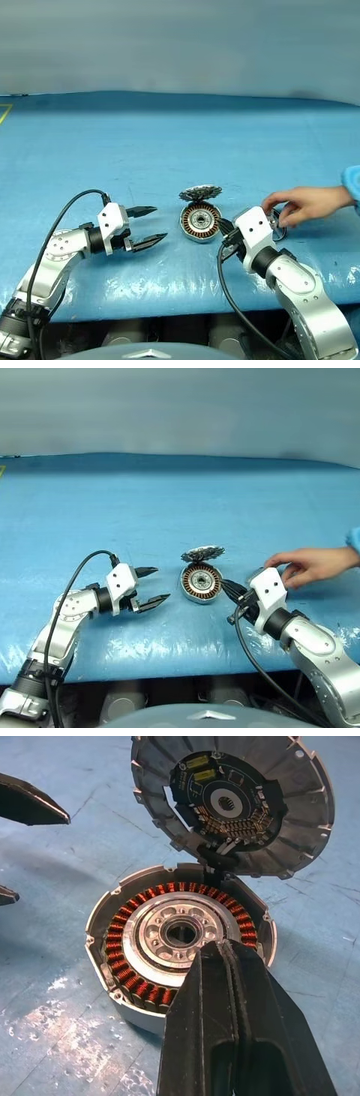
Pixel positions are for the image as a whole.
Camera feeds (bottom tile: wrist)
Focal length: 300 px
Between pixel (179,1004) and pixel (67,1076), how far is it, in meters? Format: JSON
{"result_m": 0.108}

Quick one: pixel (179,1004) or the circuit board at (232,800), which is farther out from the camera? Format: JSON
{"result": "circuit board at (232,800)"}

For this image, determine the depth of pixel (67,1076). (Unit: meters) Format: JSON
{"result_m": 0.143}

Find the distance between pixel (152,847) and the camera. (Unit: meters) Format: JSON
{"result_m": 0.249}

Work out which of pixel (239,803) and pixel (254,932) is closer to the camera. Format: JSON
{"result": "pixel (239,803)"}

